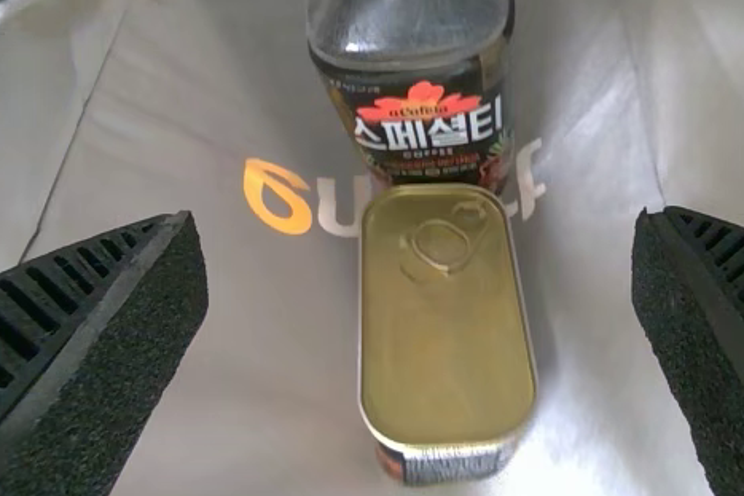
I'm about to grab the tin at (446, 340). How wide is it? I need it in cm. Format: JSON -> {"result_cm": 5.7}
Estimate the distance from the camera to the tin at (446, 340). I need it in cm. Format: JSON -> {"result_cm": 20.8}
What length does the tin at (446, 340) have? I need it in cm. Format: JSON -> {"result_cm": 10.7}
